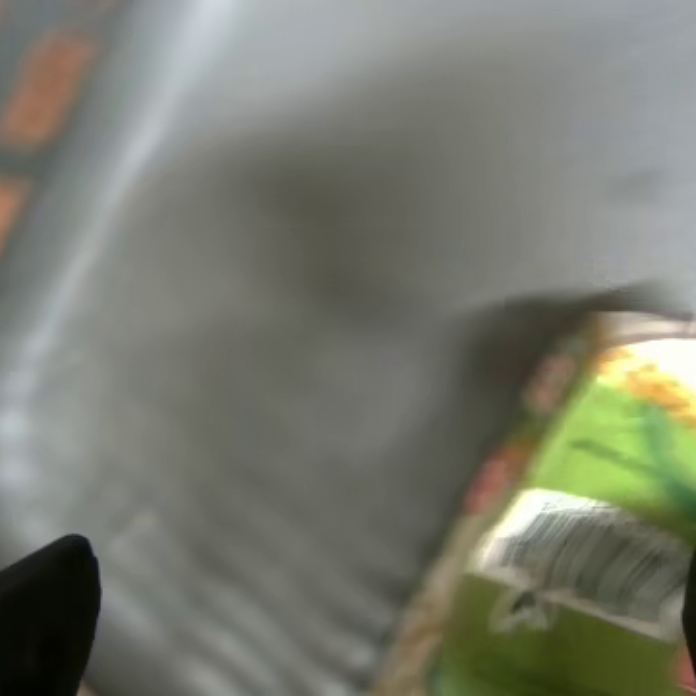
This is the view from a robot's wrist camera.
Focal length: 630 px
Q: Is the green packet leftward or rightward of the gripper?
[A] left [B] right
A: [B] right
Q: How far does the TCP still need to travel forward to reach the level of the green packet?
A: 1.6 cm
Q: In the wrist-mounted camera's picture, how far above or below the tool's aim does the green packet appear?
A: Up: 1.7 cm
